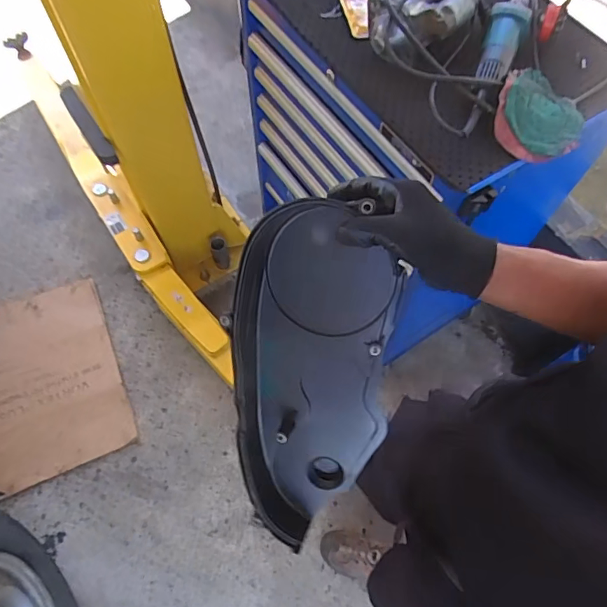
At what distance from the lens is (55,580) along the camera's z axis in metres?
1.209

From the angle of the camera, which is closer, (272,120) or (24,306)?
(272,120)

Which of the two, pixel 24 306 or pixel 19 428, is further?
pixel 24 306

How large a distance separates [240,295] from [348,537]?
1.024 meters

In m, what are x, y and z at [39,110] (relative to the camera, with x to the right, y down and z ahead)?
(-0.997, -0.730, 1.862)

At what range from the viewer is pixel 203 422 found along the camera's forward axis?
4.784ft

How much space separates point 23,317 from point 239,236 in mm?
744

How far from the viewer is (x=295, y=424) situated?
23.86 inches

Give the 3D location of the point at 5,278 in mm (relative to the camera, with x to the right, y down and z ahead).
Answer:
(-1004, -83, 1654)

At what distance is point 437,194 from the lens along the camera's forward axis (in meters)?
0.747

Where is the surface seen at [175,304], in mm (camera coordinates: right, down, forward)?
(-383, 6, 1448)

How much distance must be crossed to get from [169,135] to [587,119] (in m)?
1.005

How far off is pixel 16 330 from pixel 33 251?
29.9 cm

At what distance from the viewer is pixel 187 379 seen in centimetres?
152.8

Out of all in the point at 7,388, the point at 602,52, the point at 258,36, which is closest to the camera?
the point at 602,52

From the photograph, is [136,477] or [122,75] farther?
[136,477]

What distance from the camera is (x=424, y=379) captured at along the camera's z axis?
5.146 feet

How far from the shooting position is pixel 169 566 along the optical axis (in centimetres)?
129.1

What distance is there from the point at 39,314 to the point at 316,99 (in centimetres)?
118.6

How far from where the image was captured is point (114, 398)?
149.0 cm

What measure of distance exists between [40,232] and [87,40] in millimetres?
860

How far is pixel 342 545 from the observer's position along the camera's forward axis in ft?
4.148

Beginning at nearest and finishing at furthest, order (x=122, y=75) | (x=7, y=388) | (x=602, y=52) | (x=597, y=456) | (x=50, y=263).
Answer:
(x=597, y=456) < (x=602, y=52) < (x=122, y=75) < (x=7, y=388) < (x=50, y=263)
